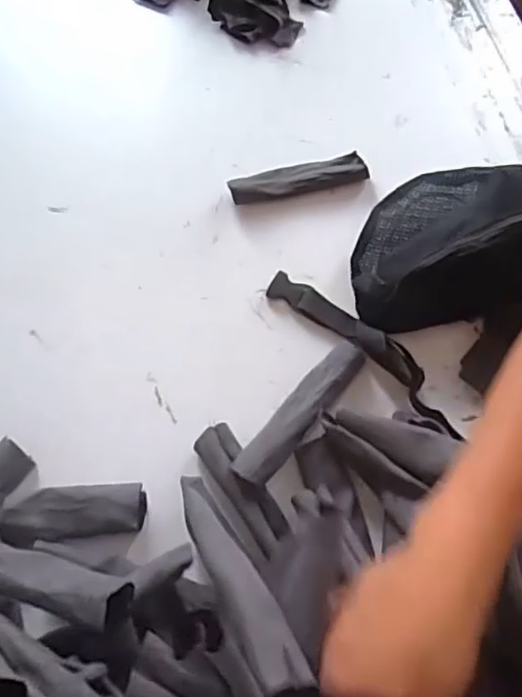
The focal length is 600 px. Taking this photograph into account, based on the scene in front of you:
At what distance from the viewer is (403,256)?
0.569 meters

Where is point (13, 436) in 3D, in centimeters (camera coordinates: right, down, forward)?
(-21.0, 6.8, 53.1)

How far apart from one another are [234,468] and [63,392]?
0.548 feet

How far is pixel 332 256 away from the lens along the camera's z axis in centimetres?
59.9

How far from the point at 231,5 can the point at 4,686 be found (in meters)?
0.685

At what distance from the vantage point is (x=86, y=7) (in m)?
0.723

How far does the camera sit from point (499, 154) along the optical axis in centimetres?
66.4

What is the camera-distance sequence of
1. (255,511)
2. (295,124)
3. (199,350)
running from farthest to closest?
(295,124) → (199,350) → (255,511)

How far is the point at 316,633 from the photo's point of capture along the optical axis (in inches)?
14.78

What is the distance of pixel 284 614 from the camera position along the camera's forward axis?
39.1 cm

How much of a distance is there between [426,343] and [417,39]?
41.0cm

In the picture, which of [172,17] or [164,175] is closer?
[164,175]

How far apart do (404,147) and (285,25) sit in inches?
8.71

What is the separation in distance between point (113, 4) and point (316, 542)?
0.678 metres

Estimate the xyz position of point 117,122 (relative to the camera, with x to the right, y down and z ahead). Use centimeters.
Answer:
(-16.3, -25.9, 64.2)

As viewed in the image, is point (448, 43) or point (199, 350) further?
point (448, 43)

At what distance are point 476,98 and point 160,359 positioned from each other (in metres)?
0.493

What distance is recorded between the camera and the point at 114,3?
70.3 cm

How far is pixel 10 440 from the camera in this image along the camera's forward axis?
52.5 centimetres

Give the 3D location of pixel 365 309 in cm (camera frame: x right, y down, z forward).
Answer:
(9.8, -4.2, 56.7)

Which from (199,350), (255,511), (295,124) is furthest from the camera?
(295,124)

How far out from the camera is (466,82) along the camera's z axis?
69.1 centimetres

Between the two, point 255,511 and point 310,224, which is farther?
point 310,224
